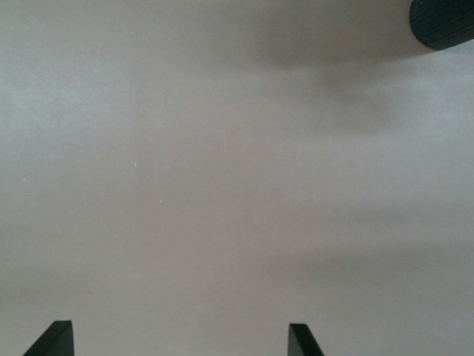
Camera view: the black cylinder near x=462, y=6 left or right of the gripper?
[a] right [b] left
a

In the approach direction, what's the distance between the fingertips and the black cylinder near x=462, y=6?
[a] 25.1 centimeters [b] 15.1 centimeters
a

